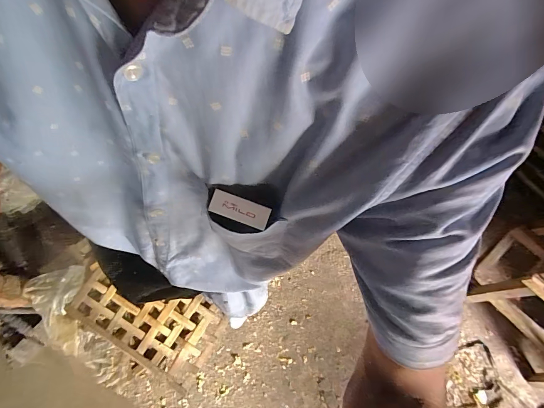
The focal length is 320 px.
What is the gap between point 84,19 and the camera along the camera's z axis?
0.573 ft

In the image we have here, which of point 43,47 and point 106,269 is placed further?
point 106,269

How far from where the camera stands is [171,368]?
1.066 m

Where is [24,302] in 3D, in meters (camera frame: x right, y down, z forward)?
(-0.897, 0.358, 1.066)

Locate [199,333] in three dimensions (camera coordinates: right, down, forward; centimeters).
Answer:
(-26.4, 46.5, 112.0)

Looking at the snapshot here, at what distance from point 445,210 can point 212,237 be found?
0.854ft

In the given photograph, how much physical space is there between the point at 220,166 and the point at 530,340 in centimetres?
176.2

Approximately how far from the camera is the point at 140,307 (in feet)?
3.686

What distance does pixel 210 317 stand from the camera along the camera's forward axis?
45.28 inches

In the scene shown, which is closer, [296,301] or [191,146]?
[191,146]

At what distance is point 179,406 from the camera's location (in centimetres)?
128.5

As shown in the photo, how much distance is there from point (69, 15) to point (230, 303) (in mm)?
501

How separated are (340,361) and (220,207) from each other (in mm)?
1399

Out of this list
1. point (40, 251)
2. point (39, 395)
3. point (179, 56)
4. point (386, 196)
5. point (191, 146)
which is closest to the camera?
point (179, 56)

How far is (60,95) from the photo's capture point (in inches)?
9.06

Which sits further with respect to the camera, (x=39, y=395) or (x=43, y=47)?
(x=39, y=395)

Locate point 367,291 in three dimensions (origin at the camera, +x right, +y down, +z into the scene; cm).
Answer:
(7.2, 6.7, 25.1)

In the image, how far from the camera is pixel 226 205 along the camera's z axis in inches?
10.66

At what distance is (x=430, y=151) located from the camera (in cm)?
19.2

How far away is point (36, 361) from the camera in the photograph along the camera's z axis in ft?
1.669

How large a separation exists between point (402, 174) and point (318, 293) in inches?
55.56

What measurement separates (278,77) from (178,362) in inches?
44.98

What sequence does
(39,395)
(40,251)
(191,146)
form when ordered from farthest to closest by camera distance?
(40,251) > (39,395) > (191,146)
